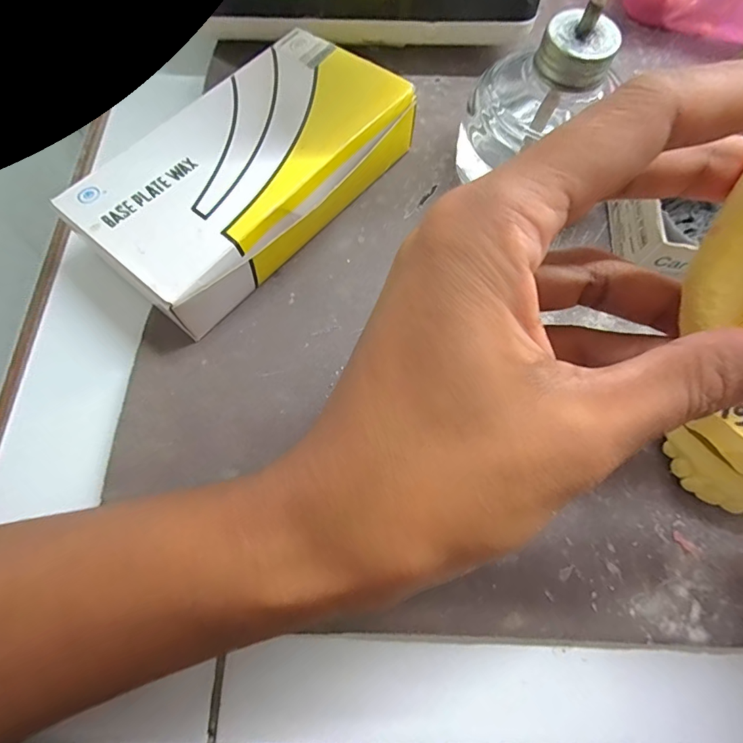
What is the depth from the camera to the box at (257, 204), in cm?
20.5
